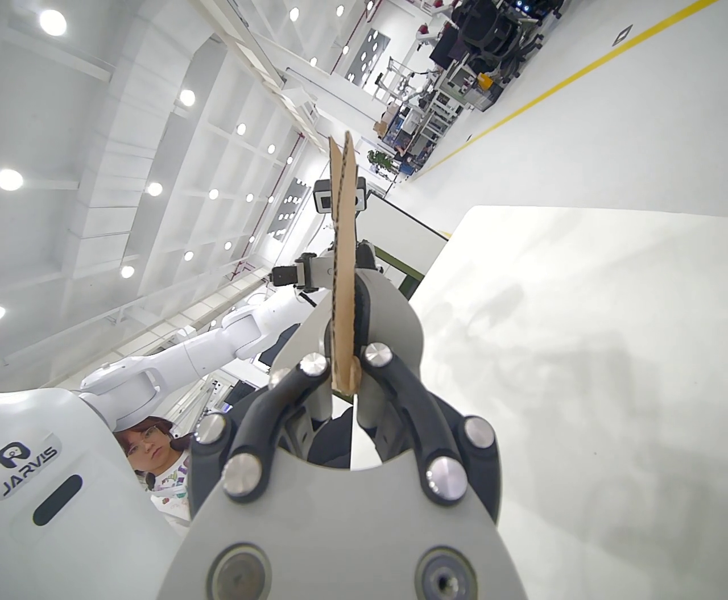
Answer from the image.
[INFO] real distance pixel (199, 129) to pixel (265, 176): 181 centimetres
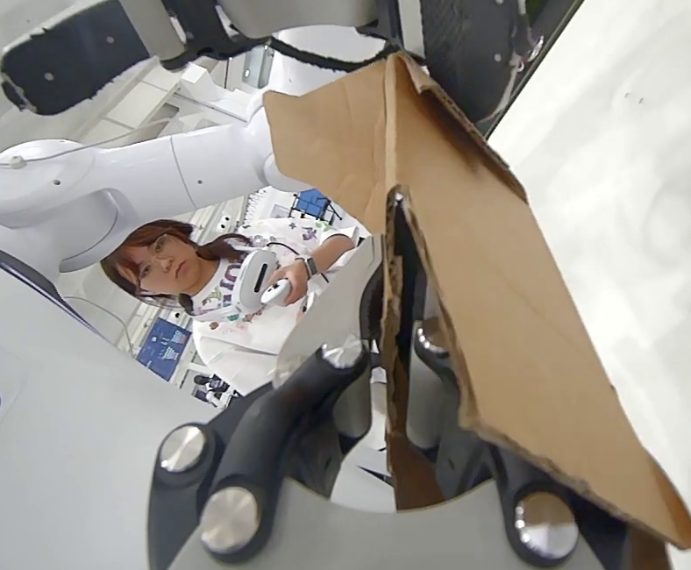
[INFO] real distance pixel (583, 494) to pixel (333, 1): 15 centimetres
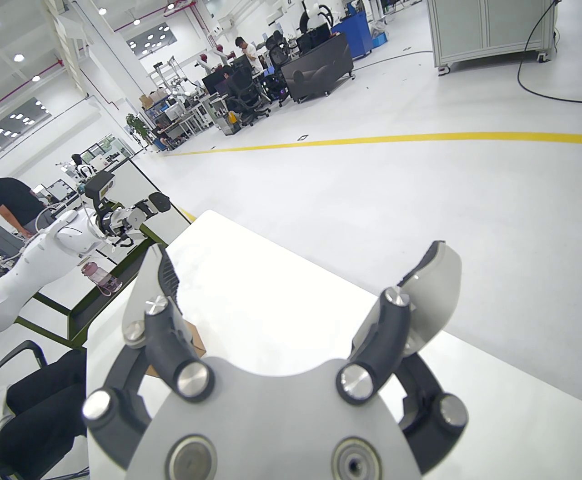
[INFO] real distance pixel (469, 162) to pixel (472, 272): 73 centimetres
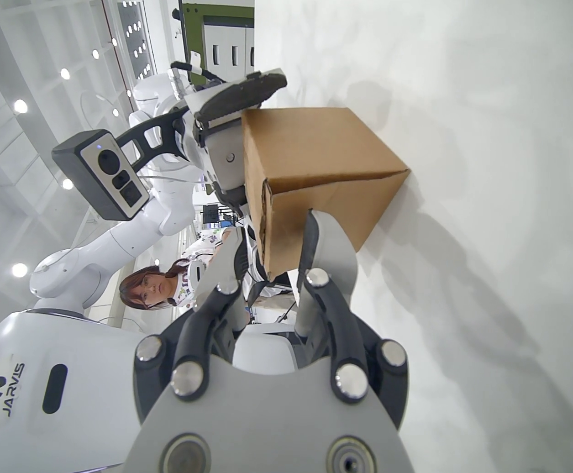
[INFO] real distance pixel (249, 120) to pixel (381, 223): 11 centimetres
